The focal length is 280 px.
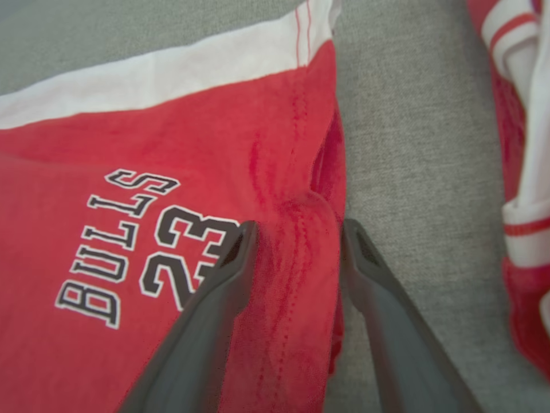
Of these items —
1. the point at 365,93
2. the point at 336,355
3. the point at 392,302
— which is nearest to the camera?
the point at 392,302

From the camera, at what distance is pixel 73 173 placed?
0.136 meters

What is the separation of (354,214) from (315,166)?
0.076 ft

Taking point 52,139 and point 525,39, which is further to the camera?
point 52,139

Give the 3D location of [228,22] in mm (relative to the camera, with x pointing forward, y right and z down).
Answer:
(154, -25, -99)

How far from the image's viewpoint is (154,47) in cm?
16.5

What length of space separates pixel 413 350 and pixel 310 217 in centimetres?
5.1

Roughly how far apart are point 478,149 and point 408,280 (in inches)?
2.09

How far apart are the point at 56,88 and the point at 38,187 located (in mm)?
70

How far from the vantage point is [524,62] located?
0.074 m

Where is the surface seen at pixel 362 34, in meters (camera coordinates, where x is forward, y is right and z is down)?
(0.126, 0.040, -0.078)

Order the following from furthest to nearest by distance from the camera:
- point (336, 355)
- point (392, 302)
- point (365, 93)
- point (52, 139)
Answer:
1. point (52, 139)
2. point (365, 93)
3. point (336, 355)
4. point (392, 302)

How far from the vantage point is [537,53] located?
71 millimetres

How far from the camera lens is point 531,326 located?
0.072m

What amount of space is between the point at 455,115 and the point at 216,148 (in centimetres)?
9.5

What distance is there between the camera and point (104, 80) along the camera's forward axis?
15.8 cm

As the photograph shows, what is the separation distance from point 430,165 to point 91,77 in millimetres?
180

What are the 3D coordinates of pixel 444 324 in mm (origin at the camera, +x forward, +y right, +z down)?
(87, 54, 37)

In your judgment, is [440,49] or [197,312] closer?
[197,312]

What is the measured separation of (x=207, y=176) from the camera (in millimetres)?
120

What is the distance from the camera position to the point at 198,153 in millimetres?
124

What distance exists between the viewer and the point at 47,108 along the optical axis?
166 millimetres

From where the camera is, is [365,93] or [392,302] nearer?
[392,302]
